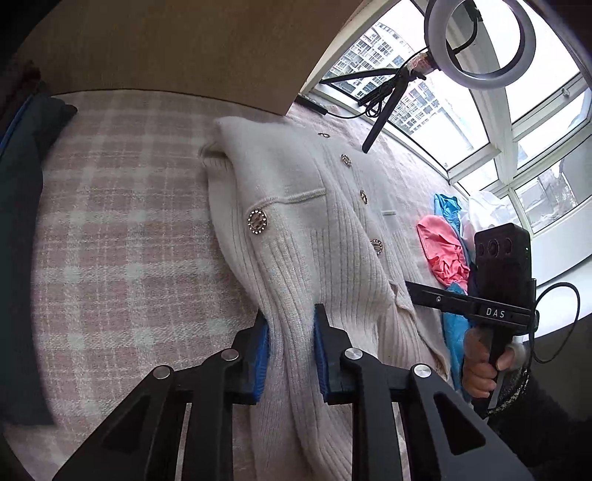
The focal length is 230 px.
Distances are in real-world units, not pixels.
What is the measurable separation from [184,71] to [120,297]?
9.16 inches

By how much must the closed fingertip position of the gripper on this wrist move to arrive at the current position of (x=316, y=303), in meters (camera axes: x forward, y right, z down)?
(-0.006, 0.013, -0.005)

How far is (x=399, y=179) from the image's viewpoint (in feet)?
1.403

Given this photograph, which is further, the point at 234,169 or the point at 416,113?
the point at 416,113

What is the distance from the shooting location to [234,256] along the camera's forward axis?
12.5cm

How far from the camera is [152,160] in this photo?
16.0cm

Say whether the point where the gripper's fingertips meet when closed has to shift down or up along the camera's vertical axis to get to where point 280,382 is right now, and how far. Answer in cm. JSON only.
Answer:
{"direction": "down", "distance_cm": 3.1}

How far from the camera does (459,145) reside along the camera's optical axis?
2.363 ft

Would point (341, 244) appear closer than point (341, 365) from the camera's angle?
No

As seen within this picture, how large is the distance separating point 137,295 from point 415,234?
388 millimetres

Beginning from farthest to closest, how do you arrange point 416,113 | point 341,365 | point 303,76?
point 416,113
point 303,76
point 341,365

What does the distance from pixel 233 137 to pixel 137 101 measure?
15.5 cm

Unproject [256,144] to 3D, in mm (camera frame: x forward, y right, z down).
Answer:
(140, -25, -70)

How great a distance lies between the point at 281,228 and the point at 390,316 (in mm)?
110

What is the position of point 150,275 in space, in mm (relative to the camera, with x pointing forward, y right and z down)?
(131, -96, 17)

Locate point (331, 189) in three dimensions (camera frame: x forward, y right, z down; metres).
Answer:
(0.141, 0.024, -0.039)

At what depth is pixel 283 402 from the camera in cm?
9.6

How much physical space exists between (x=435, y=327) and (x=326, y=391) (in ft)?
0.876

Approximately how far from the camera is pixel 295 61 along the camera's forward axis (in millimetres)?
208

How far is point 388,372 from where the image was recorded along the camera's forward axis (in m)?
0.070

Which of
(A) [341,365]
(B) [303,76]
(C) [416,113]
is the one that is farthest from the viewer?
(C) [416,113]

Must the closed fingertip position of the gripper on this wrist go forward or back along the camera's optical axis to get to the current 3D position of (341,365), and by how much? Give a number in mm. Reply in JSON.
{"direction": "back", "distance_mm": 55}

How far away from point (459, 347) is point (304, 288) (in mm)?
314

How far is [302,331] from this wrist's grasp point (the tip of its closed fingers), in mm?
27

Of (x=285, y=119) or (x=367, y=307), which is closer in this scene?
(x=367, y=307)

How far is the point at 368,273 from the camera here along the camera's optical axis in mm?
135

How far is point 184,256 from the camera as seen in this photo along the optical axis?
0.487 feet
